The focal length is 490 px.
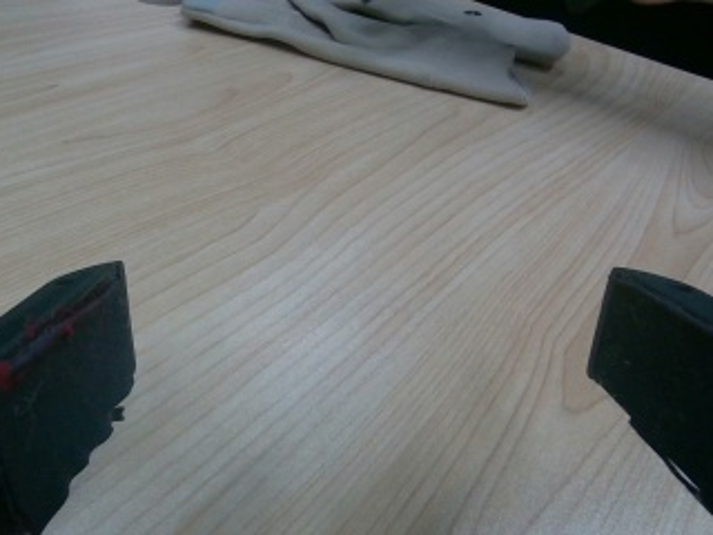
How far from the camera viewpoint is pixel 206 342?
146mm

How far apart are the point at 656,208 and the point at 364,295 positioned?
0.536 ft

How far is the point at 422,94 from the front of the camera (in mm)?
303

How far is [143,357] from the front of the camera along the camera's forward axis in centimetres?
13.9

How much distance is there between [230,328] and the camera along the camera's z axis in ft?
0.498

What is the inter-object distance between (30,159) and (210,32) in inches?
7.17

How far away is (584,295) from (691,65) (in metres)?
0.356

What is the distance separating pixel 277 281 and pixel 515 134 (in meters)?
0.180

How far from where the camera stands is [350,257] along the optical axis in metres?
0.185

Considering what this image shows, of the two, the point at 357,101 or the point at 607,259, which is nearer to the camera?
the point at 607,259

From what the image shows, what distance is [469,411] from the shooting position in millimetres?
144

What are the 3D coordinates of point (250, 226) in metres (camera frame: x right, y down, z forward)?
(-0.042, -0.016, 0.189)

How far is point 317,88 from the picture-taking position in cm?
29.0

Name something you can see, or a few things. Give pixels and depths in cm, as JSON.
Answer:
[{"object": "beige gloves", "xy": [402, 36], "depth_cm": 36.7}]

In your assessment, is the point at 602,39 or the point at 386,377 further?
the point at 602,39

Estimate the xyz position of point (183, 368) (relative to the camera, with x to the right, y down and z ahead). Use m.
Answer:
(-0.051, 0.030, 0.138)

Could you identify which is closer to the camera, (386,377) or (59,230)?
(386,377)

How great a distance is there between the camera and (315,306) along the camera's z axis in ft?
0.539
